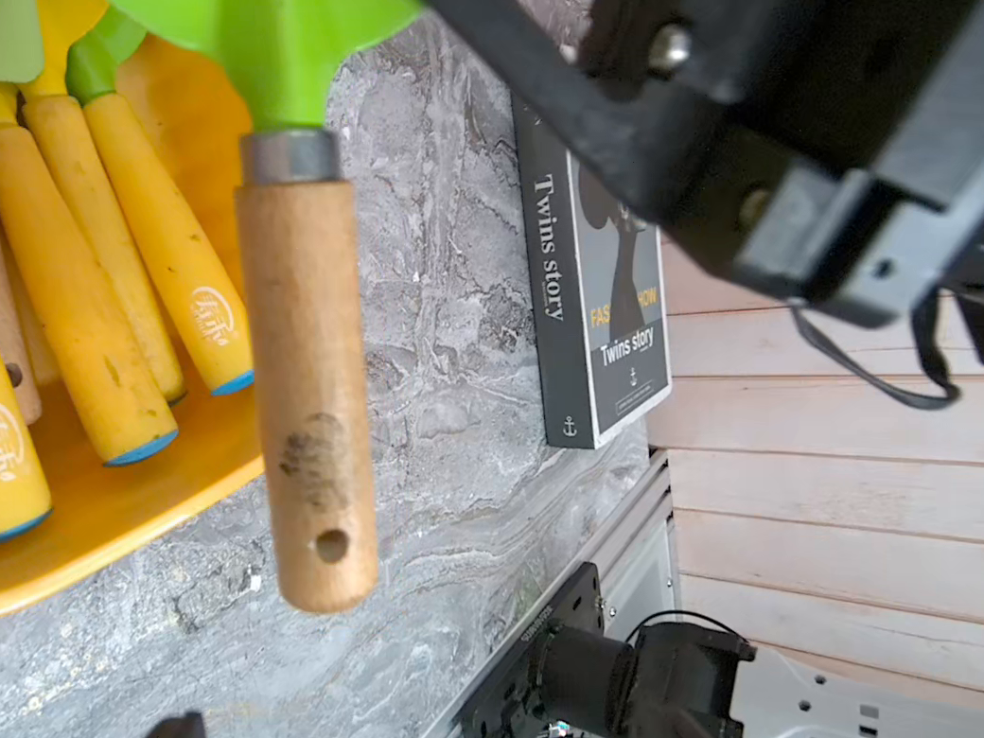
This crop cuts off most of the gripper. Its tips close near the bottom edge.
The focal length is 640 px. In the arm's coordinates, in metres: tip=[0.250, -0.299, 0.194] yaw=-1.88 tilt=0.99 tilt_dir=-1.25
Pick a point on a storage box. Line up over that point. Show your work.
Storage box: at (590, 245)
Where the gripper would land: (80, 596)
Offset right in the image ≈ 0.359 m
Offset up in the image ≈ 0.156 m
Image right, in the arm's axes = (cos(yaw), sin(yaw)) = (cos(-1.88), sin(-1.88)) = (-0.304, -0.953)
Image up, in the arm's axes = (-sin(yaw), cos(yaw)) = (0.953, -0.304)
Move = offset right × image right + offset up × image up = 0.359 × (-0.304, -0.953) + 0.156 × (0.953, -0.304) = (0.040, -0.390) m
Target = tip + move = (0.250, -0.299) + (0.040, -0.390) = (0.290, -0.689) m
Distance to move = √(0.040² + (-0.390)²) = 0.392 m
Already lined up (within 0.02 m)? 0.392 ≥ 0.02, so no
